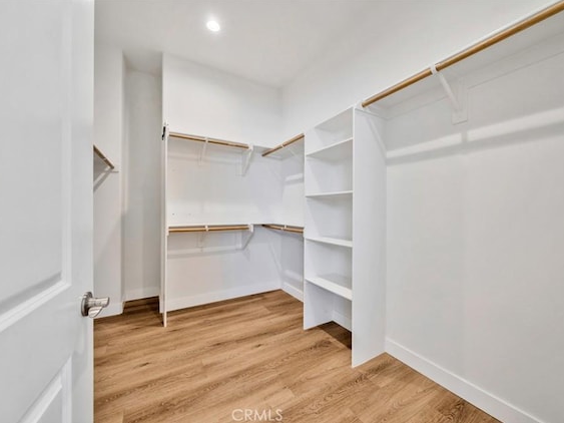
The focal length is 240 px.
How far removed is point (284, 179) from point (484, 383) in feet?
8.64

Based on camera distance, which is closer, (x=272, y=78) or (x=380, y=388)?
(x=380, y=388)

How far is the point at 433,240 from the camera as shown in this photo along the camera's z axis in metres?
1.57

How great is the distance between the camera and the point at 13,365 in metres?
0.35

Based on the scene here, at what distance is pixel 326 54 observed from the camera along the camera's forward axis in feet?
8.25

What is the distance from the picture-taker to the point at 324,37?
92.6 inches

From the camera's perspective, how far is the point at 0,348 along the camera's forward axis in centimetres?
32

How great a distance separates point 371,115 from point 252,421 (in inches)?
83.2

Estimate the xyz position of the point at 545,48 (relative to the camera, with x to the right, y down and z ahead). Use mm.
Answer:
(1275, -786, 1091)

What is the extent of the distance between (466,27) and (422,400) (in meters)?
2.26

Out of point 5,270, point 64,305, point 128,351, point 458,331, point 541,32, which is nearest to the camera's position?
point 5,270

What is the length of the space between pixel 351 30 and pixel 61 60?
246cm

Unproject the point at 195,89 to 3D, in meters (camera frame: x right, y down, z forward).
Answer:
(-0.99, -1.42, 2.79)

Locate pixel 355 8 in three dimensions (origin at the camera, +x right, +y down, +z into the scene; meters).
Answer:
(0.63, -1.73, 1.99)

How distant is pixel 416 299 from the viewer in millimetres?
1676

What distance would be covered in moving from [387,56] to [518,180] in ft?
4.40

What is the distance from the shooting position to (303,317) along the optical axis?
2439 mm

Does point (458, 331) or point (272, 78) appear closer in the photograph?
point (458, 331)

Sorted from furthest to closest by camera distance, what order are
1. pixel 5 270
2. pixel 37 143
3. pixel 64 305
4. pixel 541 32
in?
1. pixel 541 32
2. pixel 64 305
3. pixel 37 143
4. pixel 5 270

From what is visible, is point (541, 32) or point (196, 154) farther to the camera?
point (196, 154)

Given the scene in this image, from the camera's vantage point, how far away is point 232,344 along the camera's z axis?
202cm

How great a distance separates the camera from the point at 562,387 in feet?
3.47

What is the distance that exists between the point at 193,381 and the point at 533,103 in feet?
8.36
